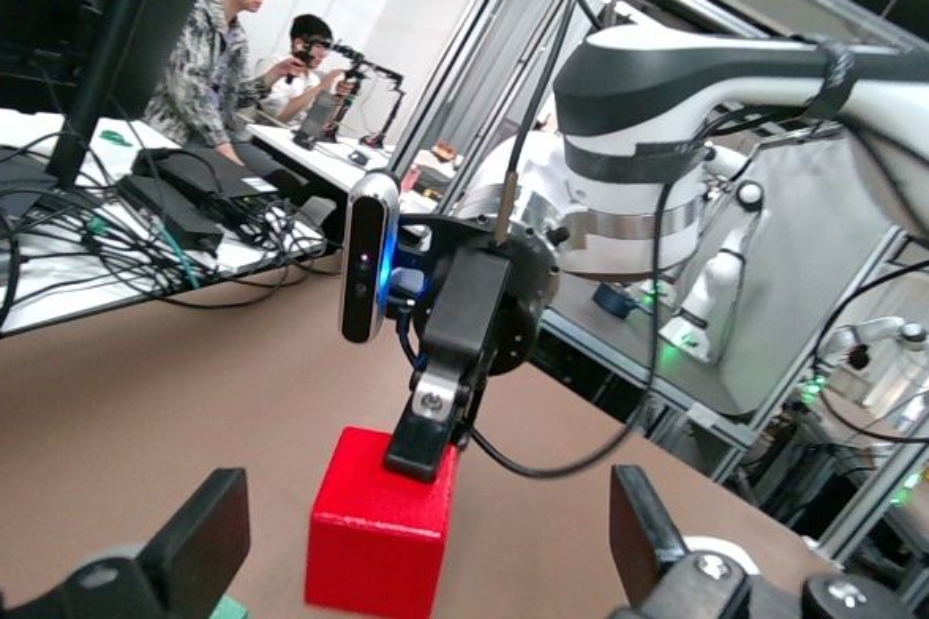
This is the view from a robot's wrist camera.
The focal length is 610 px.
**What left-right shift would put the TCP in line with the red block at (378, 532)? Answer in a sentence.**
The lateral move that lines the hand up with the red block at (378, 532) is 3.2 cm to the left.

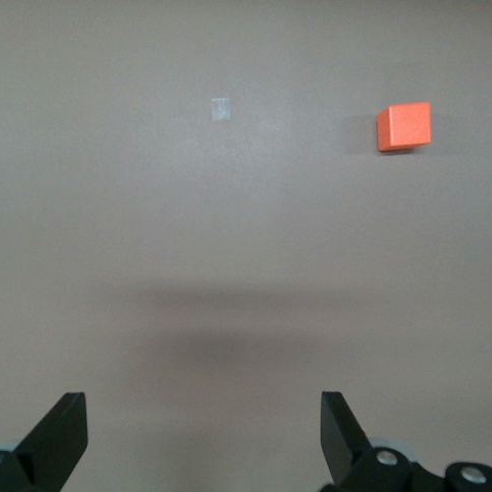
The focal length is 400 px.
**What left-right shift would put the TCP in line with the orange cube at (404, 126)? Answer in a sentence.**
The lateral move that lines the hand up with the orange cube at (404, 126) is 22.5 cm to the right.

